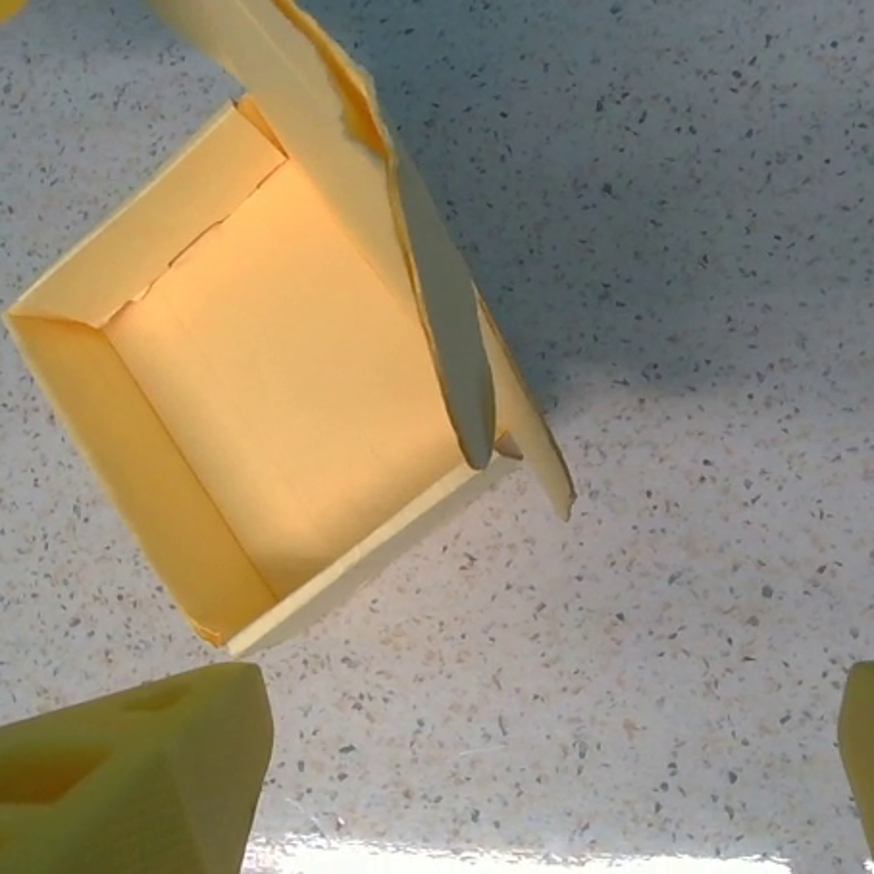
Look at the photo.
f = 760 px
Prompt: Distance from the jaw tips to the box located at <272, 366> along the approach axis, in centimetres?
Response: 18.6 cm in the pointing direction.

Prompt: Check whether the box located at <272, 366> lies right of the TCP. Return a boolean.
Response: False

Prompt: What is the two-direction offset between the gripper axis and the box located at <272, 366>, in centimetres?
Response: It's 10.1 cm to the left and 3.2 cm down.

